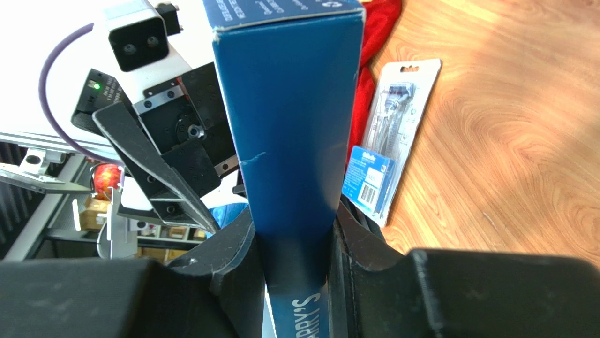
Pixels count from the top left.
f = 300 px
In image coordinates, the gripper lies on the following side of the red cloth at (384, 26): left.
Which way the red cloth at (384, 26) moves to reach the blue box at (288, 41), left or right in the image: left.
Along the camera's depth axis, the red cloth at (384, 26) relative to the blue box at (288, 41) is farther.
